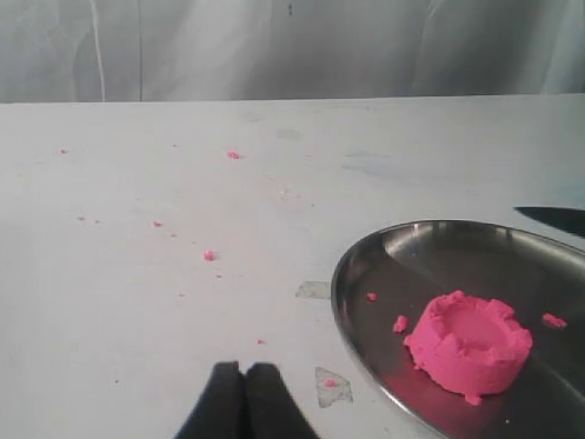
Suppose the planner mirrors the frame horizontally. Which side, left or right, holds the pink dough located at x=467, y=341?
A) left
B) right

A) left

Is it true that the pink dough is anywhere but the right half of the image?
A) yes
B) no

B) no

